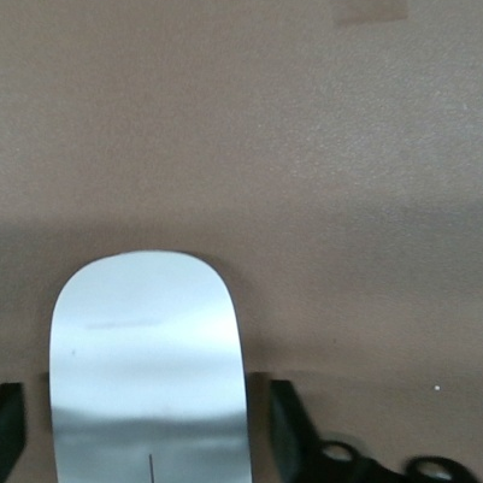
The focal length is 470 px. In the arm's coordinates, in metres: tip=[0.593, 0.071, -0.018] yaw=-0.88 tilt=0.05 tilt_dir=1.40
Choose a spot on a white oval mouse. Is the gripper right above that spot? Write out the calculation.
White oval mouse: at (147, 346)
Spot straight below the gripper: (147, 394)
Error right in the picture ≈ 0.003 m
Error up in the picture ≈ 0.024 m
Picture right, in the arm's axes = (cos(yaw), sin(yaw)) = (cos(-0.88), sin(-0.88)) = (0.637, -0.771)
Picture up, in the arm's axes = (-sin(yaw), cos(yaw)) = (0.771, 0.637)
Move = error right × picture right + error up × picture up = 0.003 × (0.637, -0.771) + 0.024 × (0.771, 0.637) = (0.020, 0.013) m
Goal = tip + move = (0.593, 0.071) + (0.020, 0.013) = (0.613, 0.084) m
Distance to move = √(0.020² + 0.013²) = 0.024 m
Lined up (within 0.02 m)? 0.024 ≥ 0.02, so no
